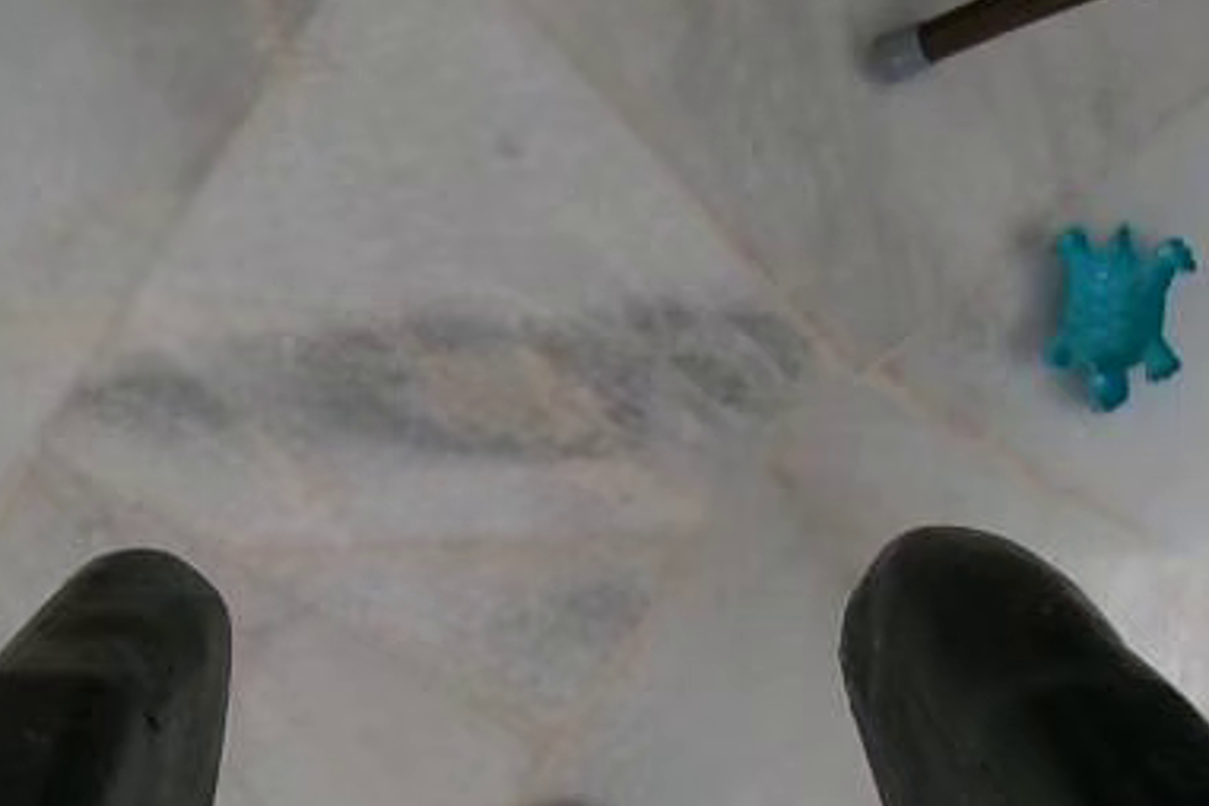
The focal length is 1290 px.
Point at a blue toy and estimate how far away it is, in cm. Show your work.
Position in the image: (1115, 309)
Opposite edges: (1109, 411), (1128, 231)
Size in the image = sqrt((1128 - 1109)^2 + (411 - 231)^2) = 181 px
Physical size ≈ 9.1 cm
Depth = focal length * physical size / size in the image = 1290 * 9.1 / 181 = 64.9 cm
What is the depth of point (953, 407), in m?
0.653
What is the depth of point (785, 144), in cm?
66.5
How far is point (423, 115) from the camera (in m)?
0.675
